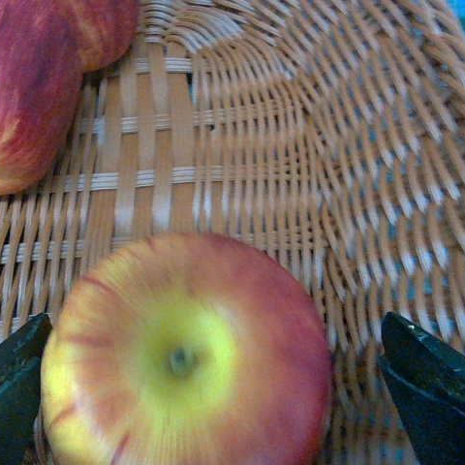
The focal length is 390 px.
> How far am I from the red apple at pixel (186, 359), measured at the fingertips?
It's 2.6cm.
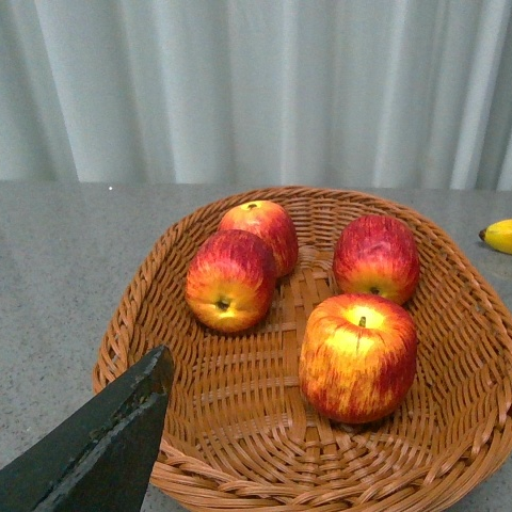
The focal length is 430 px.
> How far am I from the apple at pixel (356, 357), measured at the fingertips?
It's 12.3cm.
